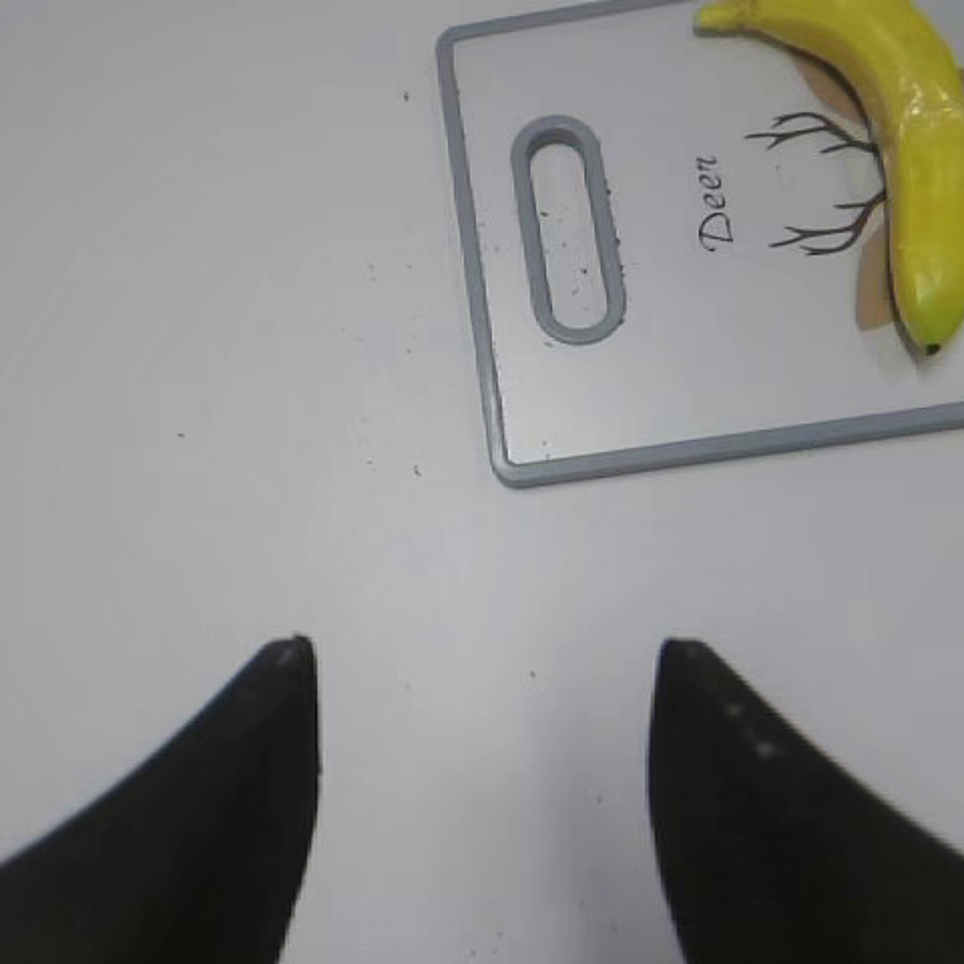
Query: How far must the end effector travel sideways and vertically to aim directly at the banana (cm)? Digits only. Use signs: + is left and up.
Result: [-17.3, +8.0]
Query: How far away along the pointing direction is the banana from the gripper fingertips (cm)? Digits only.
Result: 34.4
